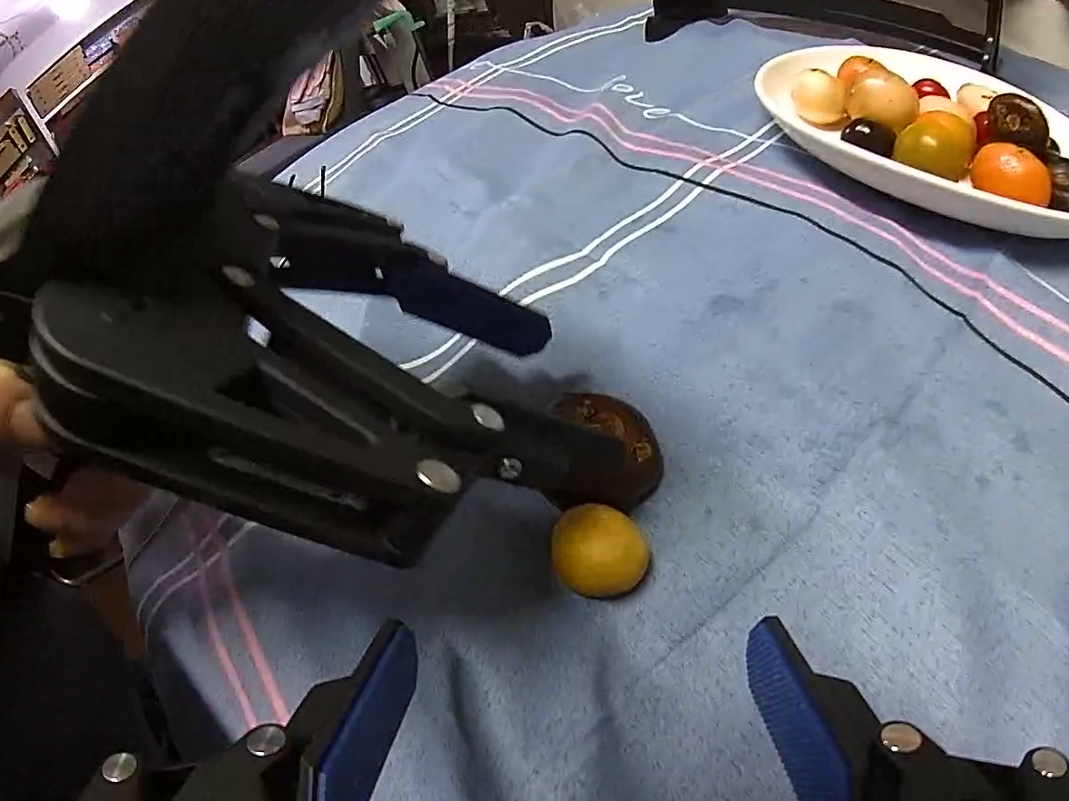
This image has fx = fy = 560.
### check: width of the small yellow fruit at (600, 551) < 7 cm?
yes

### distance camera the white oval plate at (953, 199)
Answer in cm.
19.2 cm

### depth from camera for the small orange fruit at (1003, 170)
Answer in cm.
18.5 cm

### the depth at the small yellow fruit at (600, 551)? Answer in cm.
15.2 cm

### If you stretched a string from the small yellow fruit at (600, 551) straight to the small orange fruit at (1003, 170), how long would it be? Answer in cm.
26.9 cm

